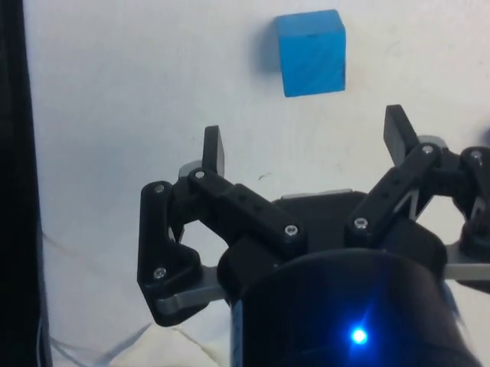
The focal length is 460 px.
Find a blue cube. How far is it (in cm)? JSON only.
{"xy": [311, 37], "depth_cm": 34.7}
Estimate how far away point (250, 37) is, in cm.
40.0
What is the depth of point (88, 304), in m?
0.619
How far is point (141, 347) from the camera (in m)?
0.665
